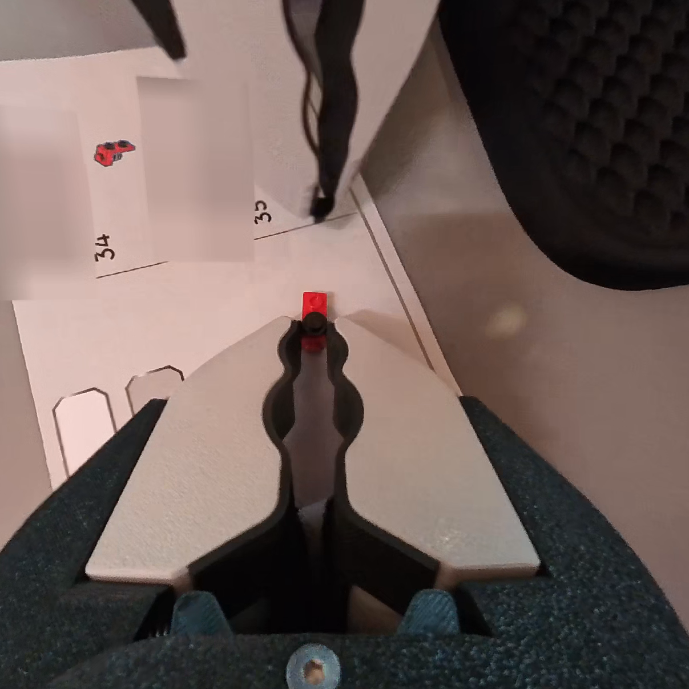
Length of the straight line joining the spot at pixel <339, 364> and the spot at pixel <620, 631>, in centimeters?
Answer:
7.9 centimeters
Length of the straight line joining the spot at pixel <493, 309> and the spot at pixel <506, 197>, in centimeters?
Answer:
5.2 centimeters
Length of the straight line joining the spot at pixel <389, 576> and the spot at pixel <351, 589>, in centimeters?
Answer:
6.8 centimeters
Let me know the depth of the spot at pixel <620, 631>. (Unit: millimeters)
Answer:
Somewhere near 58 millimeters.
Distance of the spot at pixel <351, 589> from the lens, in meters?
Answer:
0.128 meters or so.
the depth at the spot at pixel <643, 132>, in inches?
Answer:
7.6 inches from the camera.
